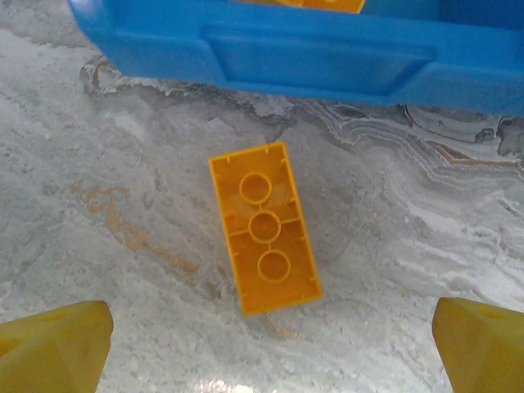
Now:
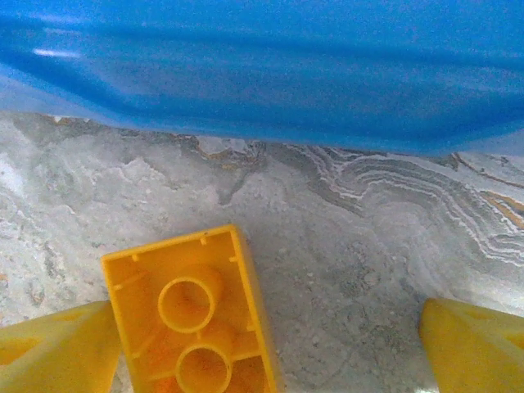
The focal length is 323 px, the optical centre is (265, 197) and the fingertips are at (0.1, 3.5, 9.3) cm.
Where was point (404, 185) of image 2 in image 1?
[380, 136]
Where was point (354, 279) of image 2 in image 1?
[351, 193]
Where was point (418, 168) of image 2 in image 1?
[388, 126]
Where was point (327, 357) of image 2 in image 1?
[334, 242]
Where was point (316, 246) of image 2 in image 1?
[327, 172]
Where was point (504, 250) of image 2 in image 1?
[443, 176]
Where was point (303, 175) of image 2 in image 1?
[318, 129]
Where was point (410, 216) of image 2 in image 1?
[384, 155]
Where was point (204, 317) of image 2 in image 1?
[264, 197]
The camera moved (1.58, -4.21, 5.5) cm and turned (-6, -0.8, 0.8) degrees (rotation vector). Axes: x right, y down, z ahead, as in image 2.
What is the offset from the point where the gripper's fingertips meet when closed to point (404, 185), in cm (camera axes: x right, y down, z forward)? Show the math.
In image 1: (380, 136)
Lens distortion: small
With the camera's turn undone = (380, 136) rotated by (6, 0.8, -0.8) degrees = (387, 98)
Parallax in y = 98 - 185 = -87 px
Pixels from centre = 98 - 197 = -99 px
Depth = (focal length * move down - pixels from centre * move ahead) / parallax = (323 * (-4.21) - (-99) * 5.5) / (-87) = (-1359.83 - (-544.5)) / (-87) = -815.33 / (-87) = 9.4 cm
Right of the camera = (x - centre x) * depth / focal length = (404 - 265) * 9.4 / 323 = 4.0 cm
Down from the camera = (y - centre y) * depth / focal length = (185 - 197) * 9.4 / 323 = -0.3 cm
From the fingertips = (right, down, depth) - fingertips = (4.0, -0.3, 9.4) - (0.1, 3.5, 9.3) = (3.9, -3.8, 0.1) cm
Between the fingers? no
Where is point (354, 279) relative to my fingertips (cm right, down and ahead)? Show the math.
In image 1: (351, 193)
Lens distortion: small
With the camera's turn undone = (351, 193) rotated by (6, 0.8, -0.8) degrees = (356, 158)
Parallax in y = 158 - 279 = -121 px
Pixels from centre = 158 - 197 = -39 px
Depth = (focal length * move down - pixels from centre * move ahead) / parallax = (323 * (-4.21) - (-39) * 5.5) / (-121) = (-1359.83 - (-214.5)) / (-121) = -1145.33 / (-121) = 9.5 cm
Right of the camera = (x - centre x) * depth / focal length = (354 - 265) * 9.5 / 323 = 2.6 cm
Down from the camera = (y - centre y) * depth / focal length = (279 - 197) * 9.5 / 323 = 2.4 cm
From the fingertips = (right, down, depth) - fingertips = (2.6, 2.4, 9.5) - (0.1, 3.5, 9.3) = (2.5, -1.1, 0.2) cm
Between the fingers? maybe
